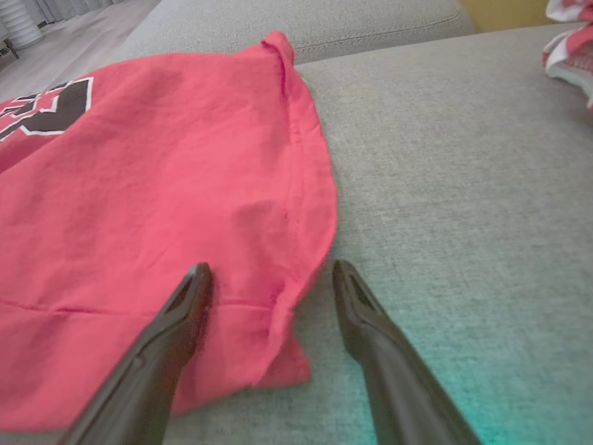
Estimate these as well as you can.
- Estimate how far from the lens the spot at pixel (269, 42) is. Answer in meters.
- 0.197 m
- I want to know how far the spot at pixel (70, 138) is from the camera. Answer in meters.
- 0.140 m
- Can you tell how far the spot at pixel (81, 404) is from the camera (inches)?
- 3.1 in
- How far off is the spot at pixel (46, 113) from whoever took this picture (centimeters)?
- 16.6 cm
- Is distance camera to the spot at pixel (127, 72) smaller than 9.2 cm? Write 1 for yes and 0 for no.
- 0
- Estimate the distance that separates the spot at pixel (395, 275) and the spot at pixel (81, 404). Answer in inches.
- 4.2 in
